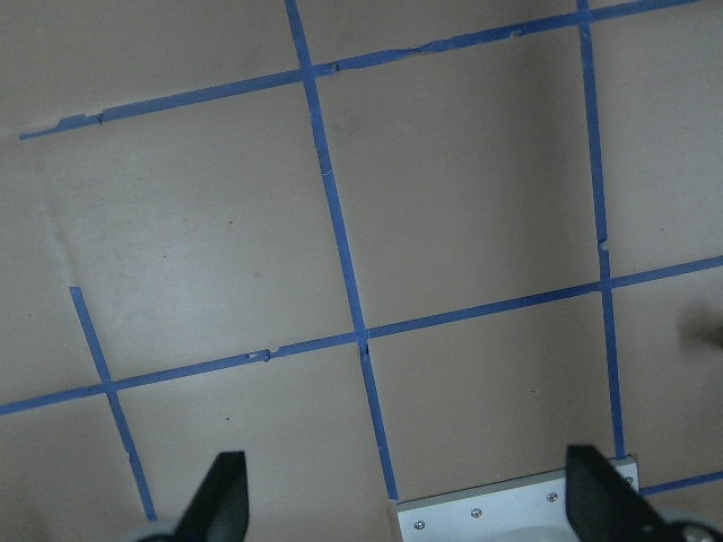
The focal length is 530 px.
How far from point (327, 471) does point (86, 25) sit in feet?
1.520

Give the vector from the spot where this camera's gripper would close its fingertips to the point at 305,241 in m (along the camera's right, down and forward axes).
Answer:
(-0.065, -0.085, 0.320)

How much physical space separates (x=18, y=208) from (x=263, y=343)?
246mm

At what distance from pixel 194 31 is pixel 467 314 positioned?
34.6 centimetres

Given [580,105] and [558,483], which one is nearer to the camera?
[580,105]

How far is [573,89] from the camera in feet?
1.503

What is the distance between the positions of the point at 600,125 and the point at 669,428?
32.4 centimetres

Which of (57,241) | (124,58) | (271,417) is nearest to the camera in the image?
(124,58)

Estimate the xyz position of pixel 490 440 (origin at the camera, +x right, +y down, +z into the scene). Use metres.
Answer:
(0.131, 0.175, 0.541)

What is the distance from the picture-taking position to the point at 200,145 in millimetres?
455

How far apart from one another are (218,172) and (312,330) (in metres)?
0.168

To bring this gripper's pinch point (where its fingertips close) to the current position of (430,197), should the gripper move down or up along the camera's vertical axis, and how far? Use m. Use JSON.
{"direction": "up", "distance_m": 0.125}

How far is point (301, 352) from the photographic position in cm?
50.7

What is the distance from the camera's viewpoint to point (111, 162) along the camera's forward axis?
455 mm

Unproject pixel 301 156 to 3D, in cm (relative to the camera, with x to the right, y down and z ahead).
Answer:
(-5.5, -10.1, 46.1)

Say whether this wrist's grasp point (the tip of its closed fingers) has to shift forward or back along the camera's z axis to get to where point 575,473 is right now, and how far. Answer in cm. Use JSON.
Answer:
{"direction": "back", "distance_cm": 2.2}

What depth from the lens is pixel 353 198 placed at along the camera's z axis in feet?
1.551

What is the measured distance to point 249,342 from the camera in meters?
0.502

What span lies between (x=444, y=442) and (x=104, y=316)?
354mm

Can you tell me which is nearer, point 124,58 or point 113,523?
point 124,58

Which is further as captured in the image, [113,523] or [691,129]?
[113,523]

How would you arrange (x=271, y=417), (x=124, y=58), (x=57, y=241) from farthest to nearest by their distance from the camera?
(x=271, y=417) → (x=57, y=241) → (x=124, y=58)

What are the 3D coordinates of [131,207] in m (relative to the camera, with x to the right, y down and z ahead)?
(-0.205, -0.057, 0.465)

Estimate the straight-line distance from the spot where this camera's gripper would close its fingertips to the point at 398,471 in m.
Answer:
0.413

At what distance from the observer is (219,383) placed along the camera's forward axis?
51.1 cm

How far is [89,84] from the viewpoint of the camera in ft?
1.439

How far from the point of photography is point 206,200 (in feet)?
1.531
